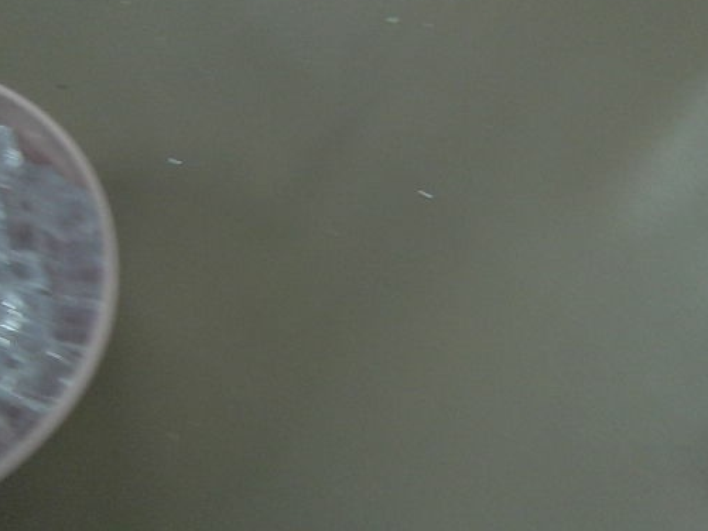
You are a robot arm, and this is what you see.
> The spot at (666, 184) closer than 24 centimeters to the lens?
no
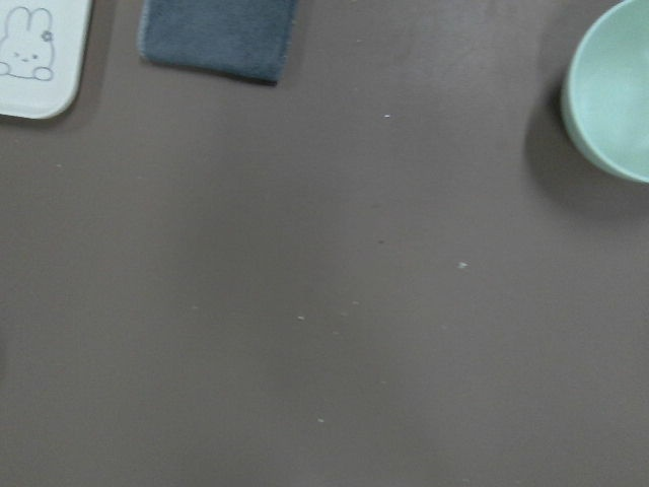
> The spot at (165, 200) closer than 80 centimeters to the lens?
yes
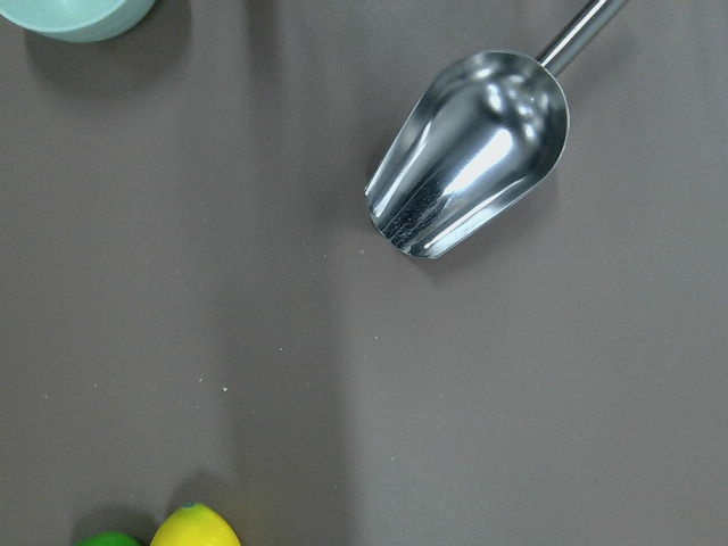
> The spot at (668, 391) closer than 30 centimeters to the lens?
no
